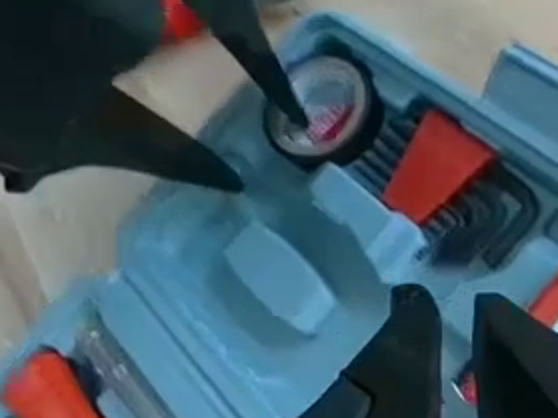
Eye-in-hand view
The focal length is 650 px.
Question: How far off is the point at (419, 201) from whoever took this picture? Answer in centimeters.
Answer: 20.9 centimeters.

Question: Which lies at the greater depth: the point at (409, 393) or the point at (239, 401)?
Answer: The point at (239, 401).

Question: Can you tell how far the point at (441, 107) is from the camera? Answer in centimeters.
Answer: 21.4 centimeters.

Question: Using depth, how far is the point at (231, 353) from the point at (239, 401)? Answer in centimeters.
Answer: 1.7 centimeters.

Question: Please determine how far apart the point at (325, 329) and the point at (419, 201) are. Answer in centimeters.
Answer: 5.3 centimeters.

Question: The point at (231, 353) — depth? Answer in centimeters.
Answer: 22.2 centimeters.

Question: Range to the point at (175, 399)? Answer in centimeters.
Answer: 22.2 centimeters.

